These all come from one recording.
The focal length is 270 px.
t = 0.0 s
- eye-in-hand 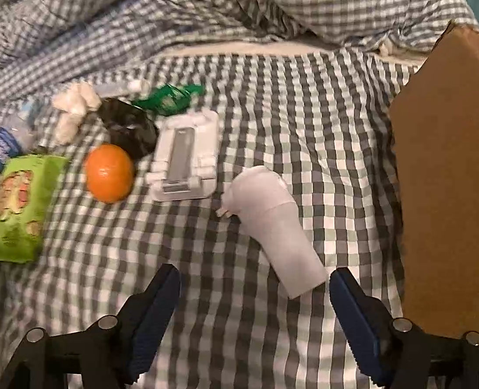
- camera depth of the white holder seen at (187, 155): 24.5 centimeters
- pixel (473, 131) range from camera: 10.6 centimeters
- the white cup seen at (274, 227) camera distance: 19.2 centimeters
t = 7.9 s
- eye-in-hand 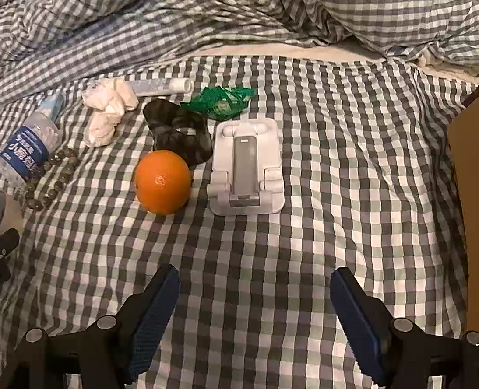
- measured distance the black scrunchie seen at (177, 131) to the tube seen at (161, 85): 11.9 centimeters
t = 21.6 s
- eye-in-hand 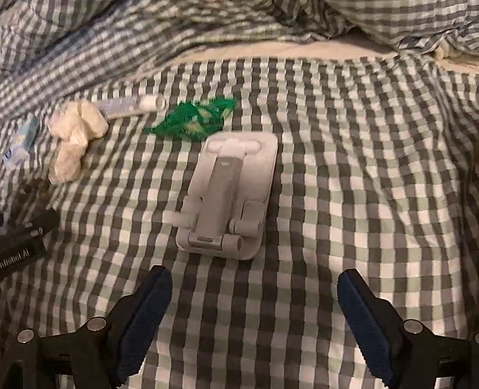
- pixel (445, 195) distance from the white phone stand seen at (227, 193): 16.9 centimeters
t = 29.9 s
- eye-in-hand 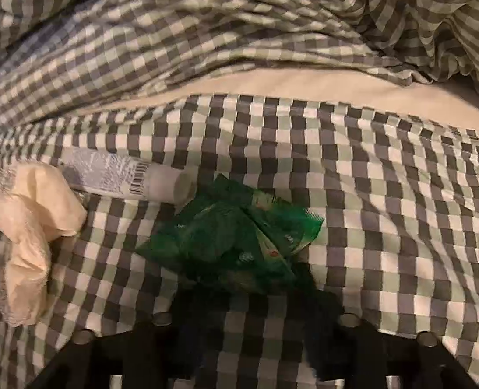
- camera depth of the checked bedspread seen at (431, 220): 12.7 centimeters
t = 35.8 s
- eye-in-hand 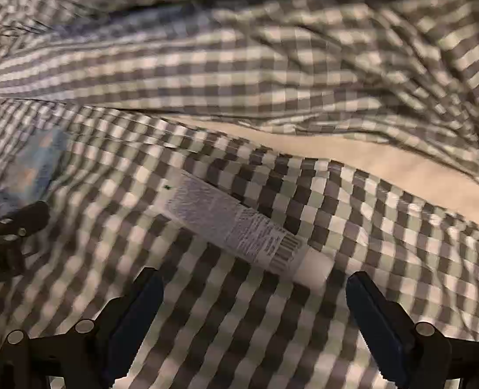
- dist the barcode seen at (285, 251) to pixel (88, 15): 23.4 centimeters
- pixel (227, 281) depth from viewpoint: 14.6 centimeters
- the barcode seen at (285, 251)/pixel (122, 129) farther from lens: pixel (122, 129)
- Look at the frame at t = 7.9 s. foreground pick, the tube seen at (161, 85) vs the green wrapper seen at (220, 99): the green wrapper
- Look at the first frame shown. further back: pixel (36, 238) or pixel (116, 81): pixel (116, 81)
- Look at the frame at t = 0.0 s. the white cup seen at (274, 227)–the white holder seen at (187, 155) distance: 10.8 centimeters
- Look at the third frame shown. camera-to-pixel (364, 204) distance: 17.7 centimeters
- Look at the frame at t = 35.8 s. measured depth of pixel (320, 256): 13.4 centimeters
